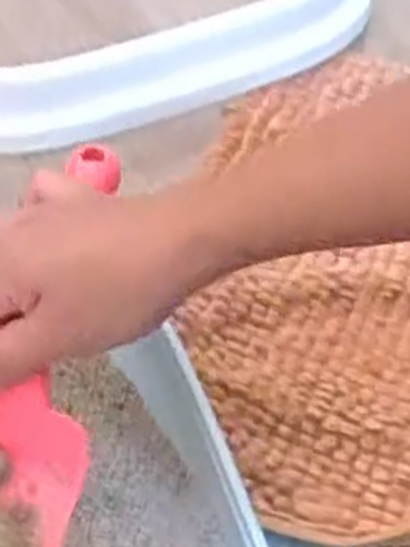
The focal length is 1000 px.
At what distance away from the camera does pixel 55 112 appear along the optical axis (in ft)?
2.252

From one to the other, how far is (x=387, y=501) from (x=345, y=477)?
0.026 meters

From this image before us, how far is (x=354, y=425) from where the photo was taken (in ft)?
1.866

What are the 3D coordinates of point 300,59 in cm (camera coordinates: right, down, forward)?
(7.1, -15.8, 74.3)

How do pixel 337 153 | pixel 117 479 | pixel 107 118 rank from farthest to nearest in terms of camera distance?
pixel 107 118
pixel 117 479
pixel 337 153

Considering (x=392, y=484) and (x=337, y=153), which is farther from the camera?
(x=392, y=484)

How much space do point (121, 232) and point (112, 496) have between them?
0.702ft

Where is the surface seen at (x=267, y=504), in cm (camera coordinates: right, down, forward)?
(3.4, 12.6, 54.2)

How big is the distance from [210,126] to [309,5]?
4.65 inches

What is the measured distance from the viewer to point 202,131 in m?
0.714

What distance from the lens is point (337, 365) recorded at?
59.4 cm

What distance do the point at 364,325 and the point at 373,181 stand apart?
283 mm

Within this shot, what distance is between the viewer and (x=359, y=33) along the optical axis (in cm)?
76.3

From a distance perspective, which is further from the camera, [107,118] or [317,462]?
[107,118]

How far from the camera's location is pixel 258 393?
0.572 m

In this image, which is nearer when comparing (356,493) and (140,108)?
(356,493)

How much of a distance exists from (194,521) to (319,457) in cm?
8.5

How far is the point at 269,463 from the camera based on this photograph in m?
0.556

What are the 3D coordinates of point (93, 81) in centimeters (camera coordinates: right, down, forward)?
(-7.5, -13.1, 69.3)

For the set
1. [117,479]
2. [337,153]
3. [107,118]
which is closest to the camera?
[337,153]

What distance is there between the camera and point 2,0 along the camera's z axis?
772mm

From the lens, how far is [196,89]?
722 millimetres

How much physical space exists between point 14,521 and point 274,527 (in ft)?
0.552
